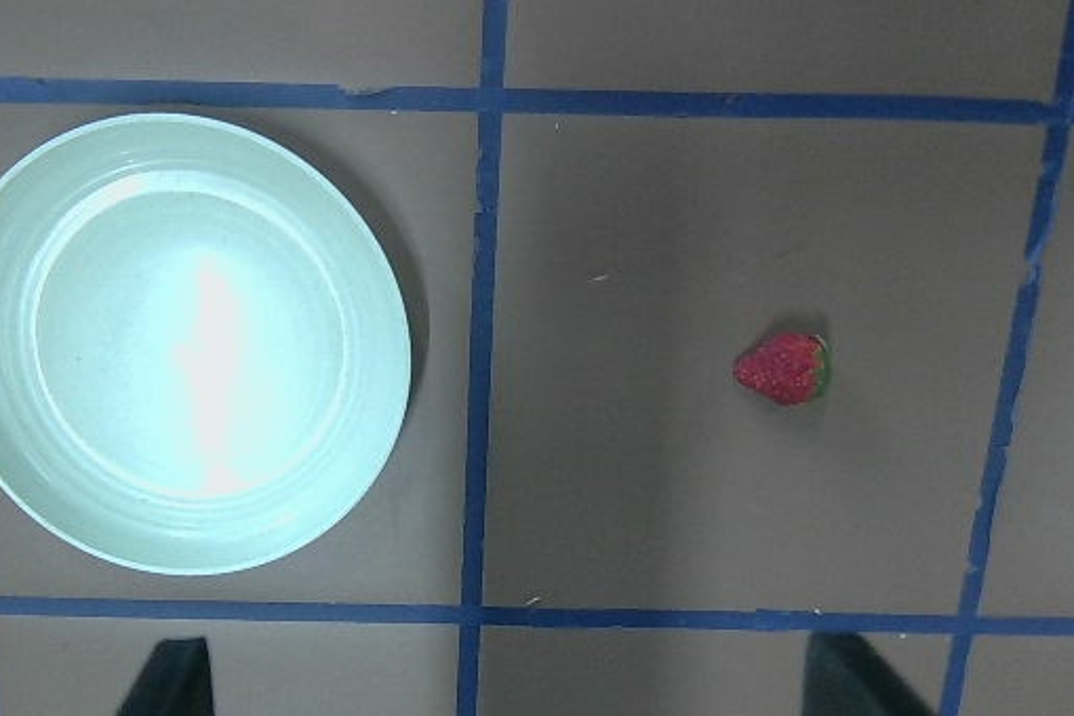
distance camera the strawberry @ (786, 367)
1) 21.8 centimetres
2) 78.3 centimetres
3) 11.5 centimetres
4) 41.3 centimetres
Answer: 4
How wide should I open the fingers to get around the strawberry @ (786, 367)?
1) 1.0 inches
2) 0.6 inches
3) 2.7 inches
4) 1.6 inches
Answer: 4
